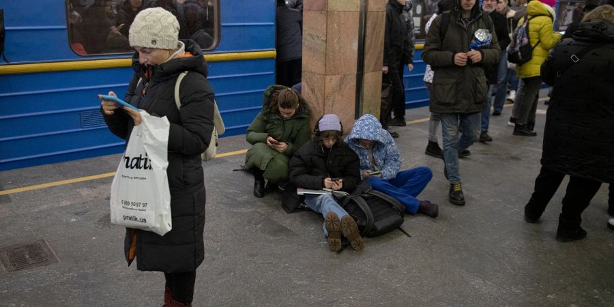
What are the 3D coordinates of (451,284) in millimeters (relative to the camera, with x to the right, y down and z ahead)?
(969, 877, 3777)

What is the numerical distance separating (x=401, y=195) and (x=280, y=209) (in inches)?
41.8

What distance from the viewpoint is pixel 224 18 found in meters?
6.93

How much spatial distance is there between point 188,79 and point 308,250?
6.43 ft

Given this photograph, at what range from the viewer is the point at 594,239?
4.57m

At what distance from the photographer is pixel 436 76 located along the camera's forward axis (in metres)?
5.22

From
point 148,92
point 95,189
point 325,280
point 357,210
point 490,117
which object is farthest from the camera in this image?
point 490,117

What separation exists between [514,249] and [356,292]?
148 centimetres

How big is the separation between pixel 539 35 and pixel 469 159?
6.29ft

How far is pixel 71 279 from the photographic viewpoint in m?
3.68

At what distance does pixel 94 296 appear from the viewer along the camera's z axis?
3.48 metres

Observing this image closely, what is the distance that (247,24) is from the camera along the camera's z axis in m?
7.16

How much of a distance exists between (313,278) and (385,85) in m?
4.04

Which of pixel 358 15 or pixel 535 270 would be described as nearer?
pixel 535 270

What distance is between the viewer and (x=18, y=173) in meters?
5.72

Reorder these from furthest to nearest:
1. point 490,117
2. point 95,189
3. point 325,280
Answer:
point 490,117 → point 95,189 → point 325,280

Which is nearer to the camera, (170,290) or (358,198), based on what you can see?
(170,290)

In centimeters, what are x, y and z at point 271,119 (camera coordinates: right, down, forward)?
(-32, -32, 517)

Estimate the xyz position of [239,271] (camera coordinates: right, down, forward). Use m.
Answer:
(-0.46, 0.81, 3.85)

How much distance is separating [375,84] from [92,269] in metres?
3.13

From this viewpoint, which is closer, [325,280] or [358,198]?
[325,280]

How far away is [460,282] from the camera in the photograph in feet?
12.5

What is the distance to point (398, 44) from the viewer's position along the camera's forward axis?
24.9 ft
